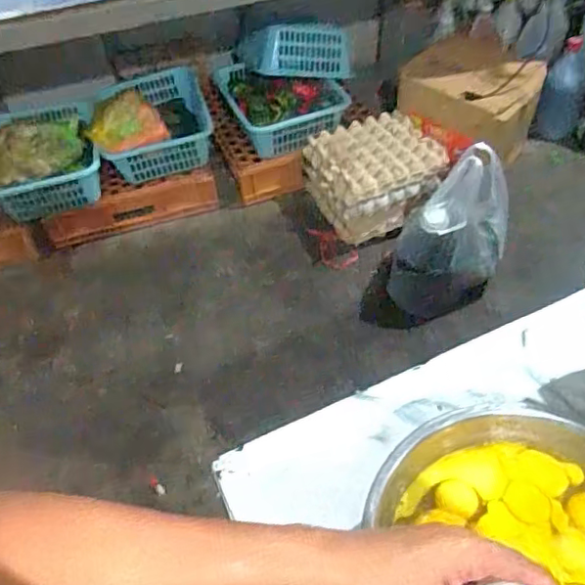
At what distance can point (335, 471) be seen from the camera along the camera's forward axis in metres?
0.563

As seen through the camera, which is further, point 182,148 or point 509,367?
point 182,148

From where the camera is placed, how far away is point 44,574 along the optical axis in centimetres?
29.6

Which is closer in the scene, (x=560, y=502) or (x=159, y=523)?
(x=159, y=523)

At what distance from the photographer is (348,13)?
5.223 feet

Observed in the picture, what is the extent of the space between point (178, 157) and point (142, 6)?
0.421 metres

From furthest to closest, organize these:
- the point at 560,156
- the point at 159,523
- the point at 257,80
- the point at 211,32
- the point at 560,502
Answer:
the point at 560,156 → the point at 257,80 → the point at 211,32 → the point at 560,502 → the point at 159,523

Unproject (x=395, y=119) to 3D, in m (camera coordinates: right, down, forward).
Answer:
(0.298, -0.498, 1.754)

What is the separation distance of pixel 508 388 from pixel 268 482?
249 mm

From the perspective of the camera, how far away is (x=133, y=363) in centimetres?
153.8

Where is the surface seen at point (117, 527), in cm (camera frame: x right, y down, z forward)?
(-9.3, 12.5, 32.3)

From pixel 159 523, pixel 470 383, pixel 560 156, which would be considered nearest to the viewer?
pixel 159 523

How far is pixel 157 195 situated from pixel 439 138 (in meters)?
0.817

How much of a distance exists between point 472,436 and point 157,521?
0.298 m

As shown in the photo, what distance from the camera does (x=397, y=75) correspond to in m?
1.827

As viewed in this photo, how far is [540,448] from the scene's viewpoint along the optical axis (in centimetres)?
51.3

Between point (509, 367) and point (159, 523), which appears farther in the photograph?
point (509, 367)

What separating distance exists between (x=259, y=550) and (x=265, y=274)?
4.590 feet

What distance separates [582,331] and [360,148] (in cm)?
113.5

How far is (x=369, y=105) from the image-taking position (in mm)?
1830

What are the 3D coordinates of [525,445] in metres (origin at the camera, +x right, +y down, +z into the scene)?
(0.198, 0.130, 0.516)

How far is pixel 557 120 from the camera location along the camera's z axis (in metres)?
1.985

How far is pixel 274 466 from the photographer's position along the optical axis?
0.562 m
